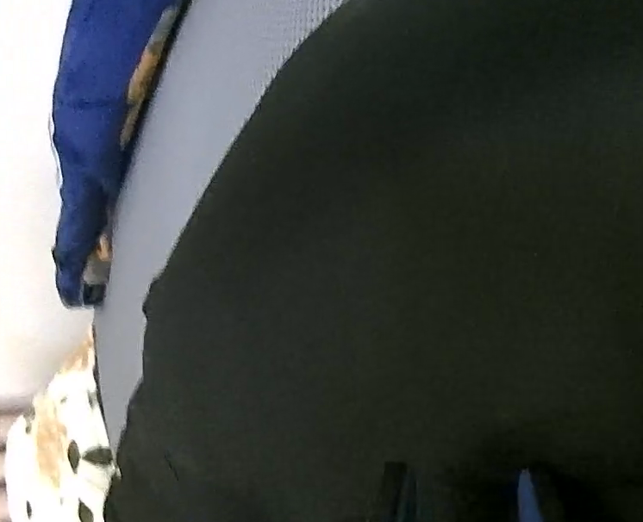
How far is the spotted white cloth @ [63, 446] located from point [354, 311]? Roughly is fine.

79 centimetres

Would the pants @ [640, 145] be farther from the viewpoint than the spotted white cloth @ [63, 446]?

no

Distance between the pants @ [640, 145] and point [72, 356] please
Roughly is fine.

91 centimetres

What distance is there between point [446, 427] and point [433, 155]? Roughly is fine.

7 centimetres

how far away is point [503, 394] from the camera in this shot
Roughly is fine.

12 centimetres

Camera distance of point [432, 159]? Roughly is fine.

14 centimetres

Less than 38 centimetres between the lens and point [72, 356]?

no

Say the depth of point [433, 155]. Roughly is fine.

14 centimetres

